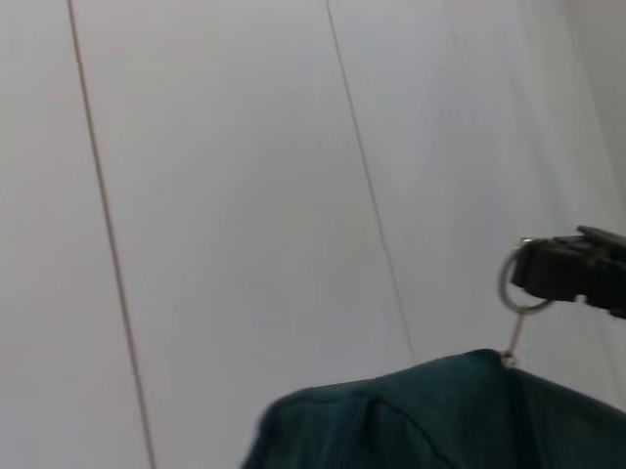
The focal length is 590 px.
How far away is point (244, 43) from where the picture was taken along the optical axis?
2.149 ft

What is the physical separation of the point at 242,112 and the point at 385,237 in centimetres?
24.6

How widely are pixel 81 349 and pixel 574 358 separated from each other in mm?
881

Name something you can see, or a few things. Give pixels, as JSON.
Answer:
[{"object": "teal fabric", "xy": [440, 415]}]

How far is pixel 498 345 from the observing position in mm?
874

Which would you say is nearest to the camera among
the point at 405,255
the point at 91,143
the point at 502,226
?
the point at 91,143

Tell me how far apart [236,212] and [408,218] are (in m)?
0.295

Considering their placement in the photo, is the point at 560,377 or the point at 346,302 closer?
the point at 346,302

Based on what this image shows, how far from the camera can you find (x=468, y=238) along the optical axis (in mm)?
892

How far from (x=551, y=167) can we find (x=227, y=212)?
0.852 metres

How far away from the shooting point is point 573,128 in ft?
4.479

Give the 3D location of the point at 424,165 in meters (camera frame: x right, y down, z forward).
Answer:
(0.170, -0.104, 0.860)

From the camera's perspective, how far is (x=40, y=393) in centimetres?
41.3

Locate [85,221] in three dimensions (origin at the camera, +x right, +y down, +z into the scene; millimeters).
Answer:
(-173, -13, 470)

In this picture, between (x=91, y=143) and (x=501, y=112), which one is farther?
(x=501, y=112)

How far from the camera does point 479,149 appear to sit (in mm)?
995

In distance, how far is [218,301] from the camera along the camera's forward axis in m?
0.541

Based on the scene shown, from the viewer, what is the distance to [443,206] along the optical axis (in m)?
0.868
